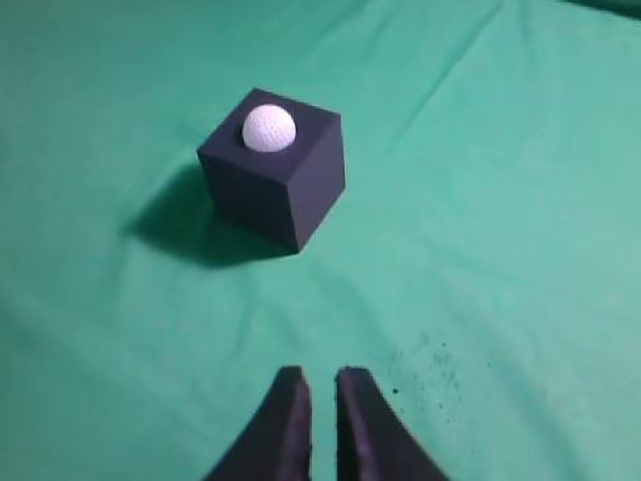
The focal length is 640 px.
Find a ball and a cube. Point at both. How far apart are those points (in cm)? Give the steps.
Ball: pixel (269, 129), depth: about 46.5 cm
Cube: pixel (300, 186), depth: about 46.7 cm
Difference in the image plane: about 4.7 cm
Depth difference = 46.7 - 46.5 = 0.2 cm
Distance = sqrt(difference in the image plane^2 + depth difference^2) = sqrt(4.7^2 + 0.2^2) = 4.7 cm
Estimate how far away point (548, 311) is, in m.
0.455
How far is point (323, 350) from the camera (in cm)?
45.1
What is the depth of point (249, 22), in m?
0.733
